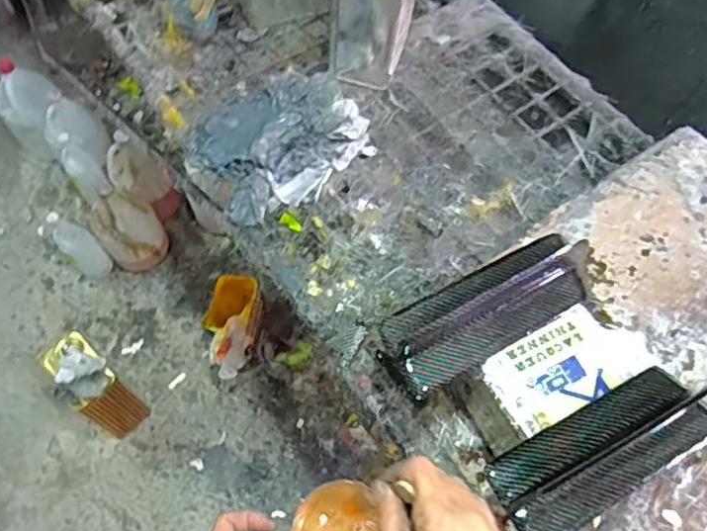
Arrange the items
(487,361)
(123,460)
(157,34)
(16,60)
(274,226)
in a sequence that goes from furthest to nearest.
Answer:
(16,60) → (123,460) → (157,34) → (274,226) → (487,361)

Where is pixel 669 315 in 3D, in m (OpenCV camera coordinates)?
(0.419, 0.067, 0.811)

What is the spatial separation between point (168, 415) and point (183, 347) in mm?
176

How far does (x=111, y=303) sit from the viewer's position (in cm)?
160.5

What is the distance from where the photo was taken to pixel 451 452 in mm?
713

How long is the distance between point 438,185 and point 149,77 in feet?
1.670

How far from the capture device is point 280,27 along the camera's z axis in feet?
3.512

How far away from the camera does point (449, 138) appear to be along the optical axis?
0.967 m

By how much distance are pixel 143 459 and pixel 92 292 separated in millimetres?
484

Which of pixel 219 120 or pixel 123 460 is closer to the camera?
pixel 219 120

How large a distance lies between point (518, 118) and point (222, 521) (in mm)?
764

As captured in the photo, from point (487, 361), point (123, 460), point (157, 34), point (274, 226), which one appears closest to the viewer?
point (487, 361)

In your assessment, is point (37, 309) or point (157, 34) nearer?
point (157, 34)

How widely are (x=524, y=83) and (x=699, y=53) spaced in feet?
2.284

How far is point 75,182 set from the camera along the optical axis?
167.1 cm

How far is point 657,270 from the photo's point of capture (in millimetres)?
841

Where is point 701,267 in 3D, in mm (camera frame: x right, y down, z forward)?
(475, 3, 839)

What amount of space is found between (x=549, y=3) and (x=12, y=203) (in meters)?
1.603

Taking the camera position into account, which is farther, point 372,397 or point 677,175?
point 677,175

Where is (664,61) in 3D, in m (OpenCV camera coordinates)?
(0.752, -0.492, 1.494)

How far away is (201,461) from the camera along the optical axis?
1.405 m

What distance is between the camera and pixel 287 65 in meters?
1.010

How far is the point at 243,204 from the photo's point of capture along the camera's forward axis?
0.873m
